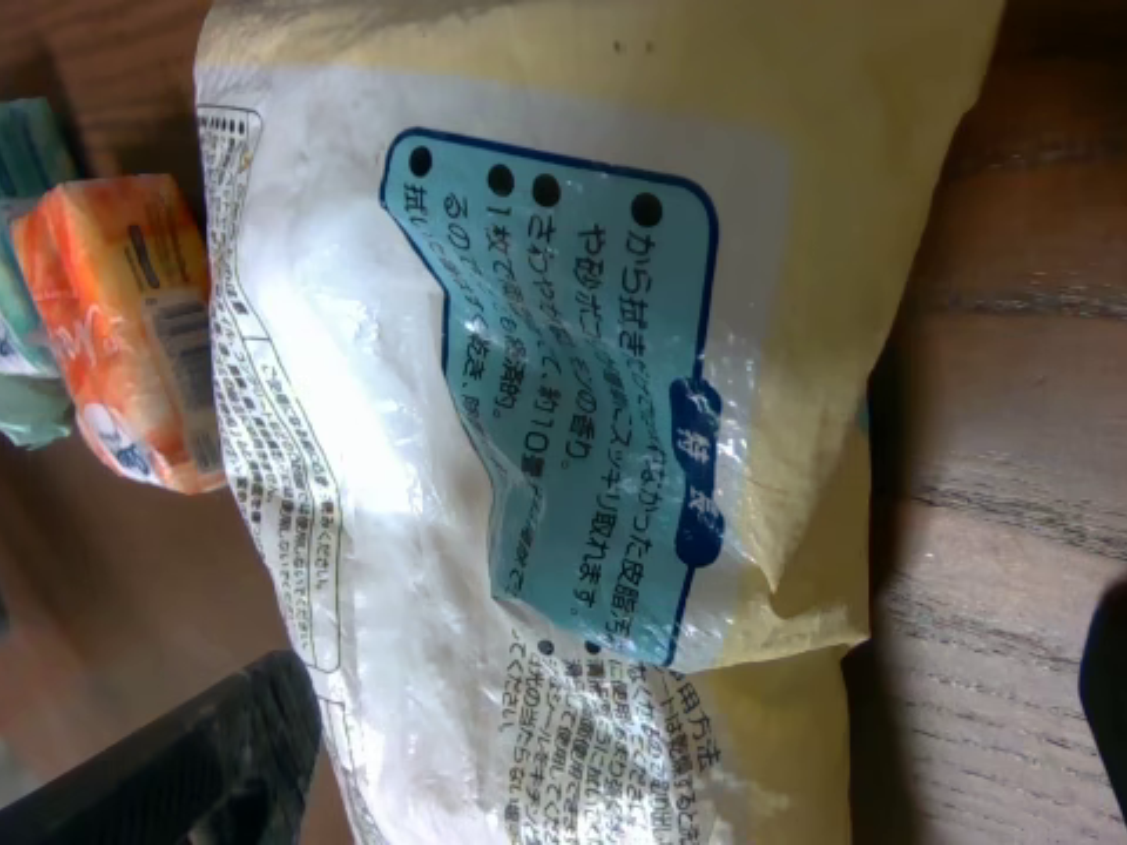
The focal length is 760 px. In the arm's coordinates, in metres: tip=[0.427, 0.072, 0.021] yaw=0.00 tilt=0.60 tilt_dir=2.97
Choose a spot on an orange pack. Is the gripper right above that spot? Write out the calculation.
Orange pack: pixel (109, 247)
Where the gripper would land: (677, 698)
Gap right in the image ≈ -0.156 m
Gap up in the image ≈ 0.045 m
Image right, in the arm's axes = (cos(yaw), sin(yaw)) = (cos(0.00), sin(0.00)) = (1.000, 0.000)
Image up, in the arm's axes = (-sin(yaw), cos(yaw)) = (0.000, 1.000)
Move = gap right × image right + gap up × image up = -0.156 × (1.000, 0.000) + 0.045 × (0.000, 1.000) = (-0.156, 0.045) m
Goal = tip + move = (0.427, 0.072) + (-0.156, 0.045) = (0.271, 0.117) m
Distance to move = √((-0.156)² + 0.045²) = 0.162 m
Lined up (within 0.02 m)? 0.162 ≥ 0.02, so no
